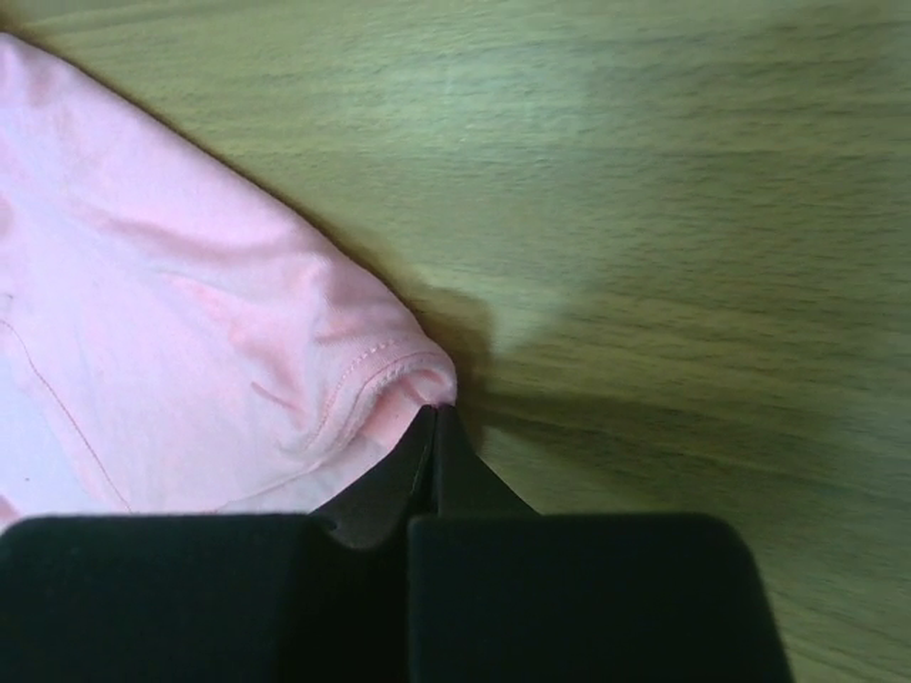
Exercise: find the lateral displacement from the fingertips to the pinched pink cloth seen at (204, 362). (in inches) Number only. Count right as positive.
-3.3

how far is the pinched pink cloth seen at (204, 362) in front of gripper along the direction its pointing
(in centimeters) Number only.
4.2

